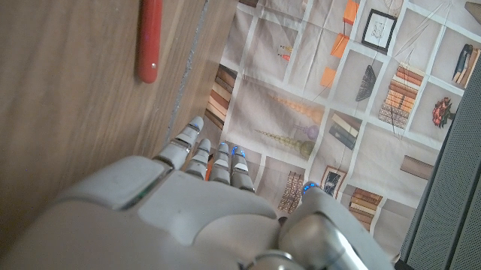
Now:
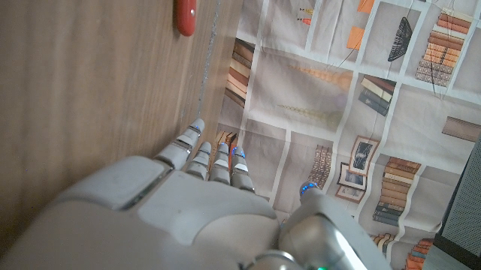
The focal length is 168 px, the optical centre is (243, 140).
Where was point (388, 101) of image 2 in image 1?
[355, 136]
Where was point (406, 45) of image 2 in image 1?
[370, 89]
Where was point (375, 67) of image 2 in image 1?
[344, 105]
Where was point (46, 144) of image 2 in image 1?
out of view
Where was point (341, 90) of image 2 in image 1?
[314, 122]
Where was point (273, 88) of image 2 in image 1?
[252, 114]
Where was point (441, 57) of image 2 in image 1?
[399, 103]
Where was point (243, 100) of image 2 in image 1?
[222, 122]
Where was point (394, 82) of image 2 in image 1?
[361, 120]
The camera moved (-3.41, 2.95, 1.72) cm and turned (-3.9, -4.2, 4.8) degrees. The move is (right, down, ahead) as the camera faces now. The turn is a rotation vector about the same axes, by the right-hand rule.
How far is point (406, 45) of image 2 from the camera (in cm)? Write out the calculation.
In image 1: (370, 89)
Lens distortion: small, but non-square pixels can throw off triangulation
Depth by eye: about 49.7 cm
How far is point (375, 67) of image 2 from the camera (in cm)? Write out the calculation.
In image 1: (344, 105)
Lens distortion: small, but non-square pixels can throw off triangulation
Depth by eye: about 50.8 cm
